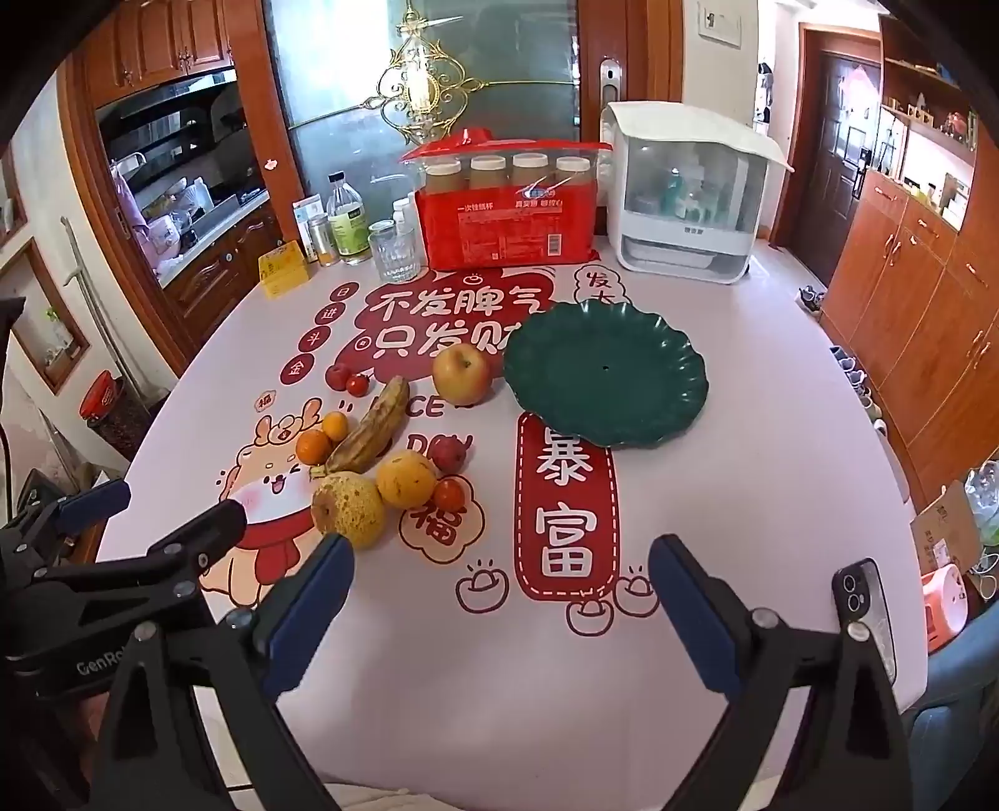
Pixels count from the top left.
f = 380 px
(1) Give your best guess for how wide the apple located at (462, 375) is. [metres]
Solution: About 0.064 m, judging by the image.
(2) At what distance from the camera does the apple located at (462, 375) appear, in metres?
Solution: Somewhere near 0.389 m.
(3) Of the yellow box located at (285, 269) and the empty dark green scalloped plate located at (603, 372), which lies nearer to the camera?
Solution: The empty dark green scalloped plate is closest.
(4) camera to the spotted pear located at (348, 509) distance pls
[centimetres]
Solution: It's about 29.4 cm away.
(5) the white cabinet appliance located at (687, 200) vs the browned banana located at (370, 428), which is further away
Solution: Farther: the white cabinet appliance
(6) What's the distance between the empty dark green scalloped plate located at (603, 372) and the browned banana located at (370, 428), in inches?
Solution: Best guess: 10.6 in.
